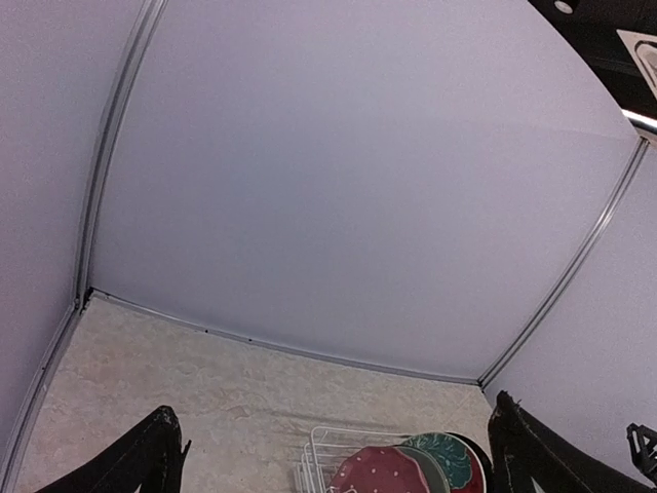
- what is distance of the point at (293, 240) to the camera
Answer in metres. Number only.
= 0.698
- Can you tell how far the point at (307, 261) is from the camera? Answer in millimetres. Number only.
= 729
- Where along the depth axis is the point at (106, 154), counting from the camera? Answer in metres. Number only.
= 0.507
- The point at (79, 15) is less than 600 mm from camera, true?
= yes
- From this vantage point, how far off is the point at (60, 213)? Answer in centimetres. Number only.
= 43.0
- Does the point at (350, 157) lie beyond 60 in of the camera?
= no
